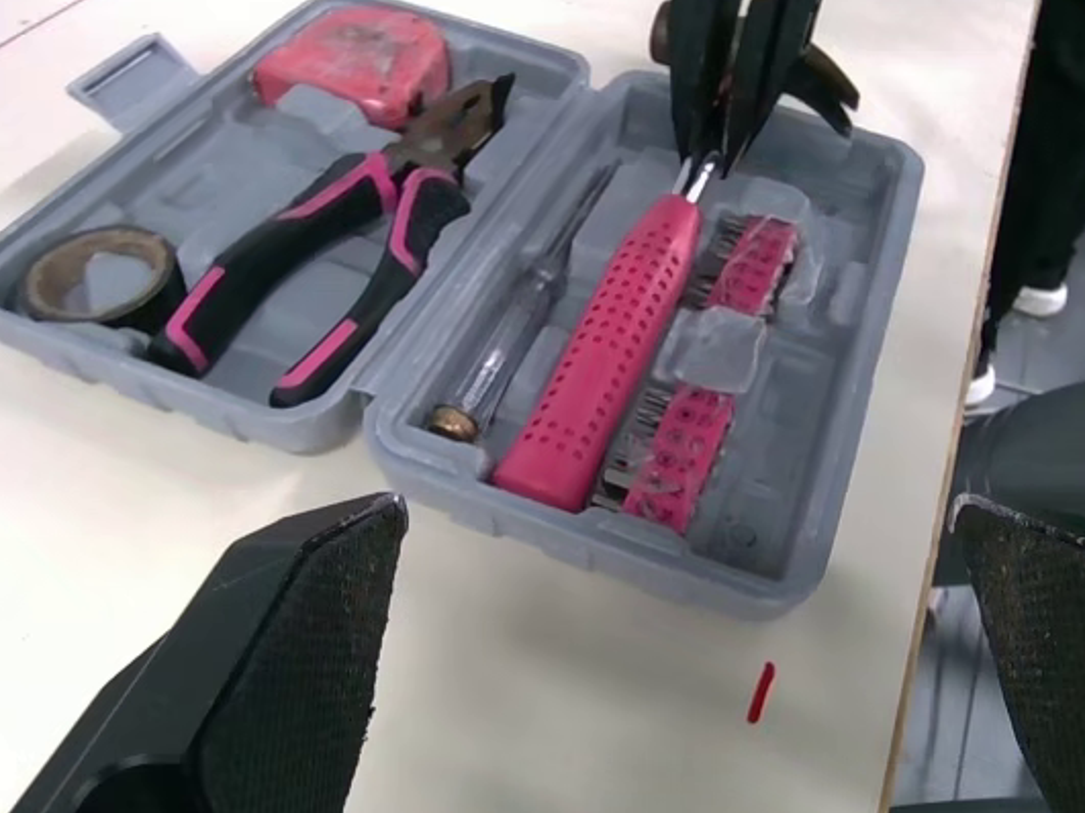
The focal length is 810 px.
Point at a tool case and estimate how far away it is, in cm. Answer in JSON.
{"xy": [207, 162], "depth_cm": 27.1}
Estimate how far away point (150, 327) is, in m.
0.228
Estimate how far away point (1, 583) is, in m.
0.187
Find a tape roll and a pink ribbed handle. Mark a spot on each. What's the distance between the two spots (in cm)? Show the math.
Tape roll: at (58, 270), depth ≈ 23.1 cm
Pink ribbed handle: at (552, 460), depth ≈ 20.1 cm
Gap across the image ≈ 15.7 cm
Depth gap = 23.1 - 20.1 = 3.0 cm
Distance = √(gap across the image² + depth gap²) = √(15.7² + 3.0²) = 16.0 cm
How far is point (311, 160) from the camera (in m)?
0.275
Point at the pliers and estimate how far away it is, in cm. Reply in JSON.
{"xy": [407, 178], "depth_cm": 26.0}
